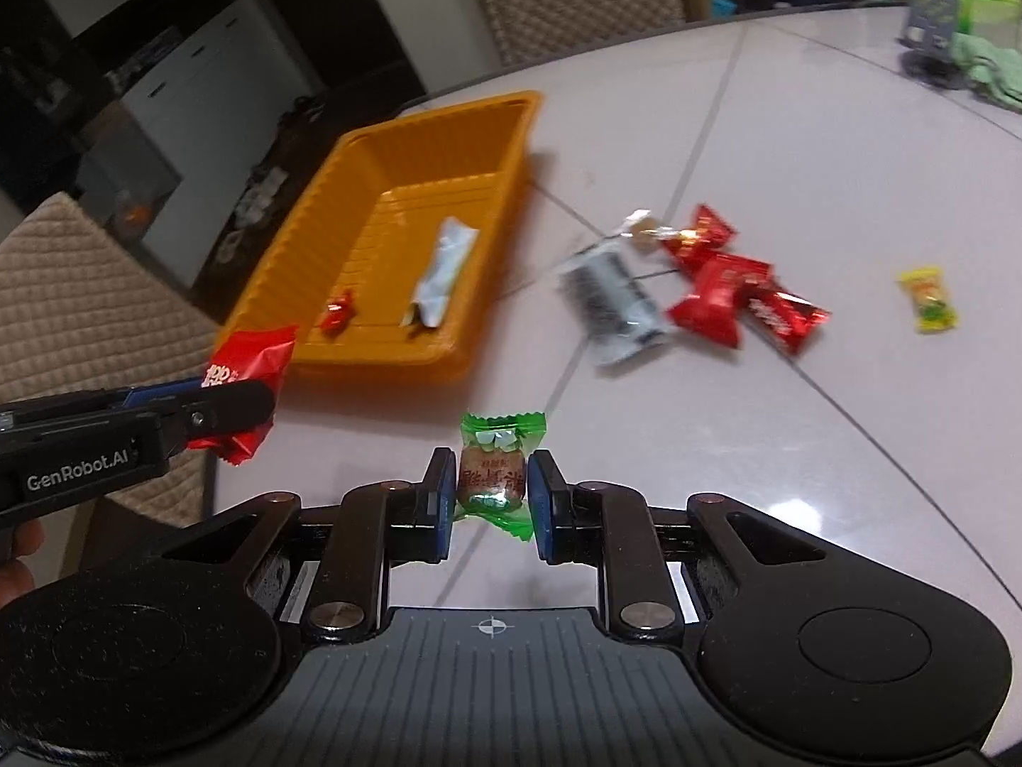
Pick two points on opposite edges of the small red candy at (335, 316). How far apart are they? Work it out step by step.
Real span ≈ 4.1 cm
Edges: (323, 333), (352, 294)
Span in the image = √((352 − 323)² + (333 − 294)²) = 49 px
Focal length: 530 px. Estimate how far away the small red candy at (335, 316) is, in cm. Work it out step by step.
Distance = focal length × real span / span in the image = 530 × 4.1 / 49 = 44.3 cm
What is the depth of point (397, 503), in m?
0.095
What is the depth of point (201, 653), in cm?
4.5
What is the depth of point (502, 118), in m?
0.442
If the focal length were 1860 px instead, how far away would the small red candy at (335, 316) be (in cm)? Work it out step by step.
Distance = focal length × real span / span in the image = 1860 × 4.1 / 49 = 155.6 cm
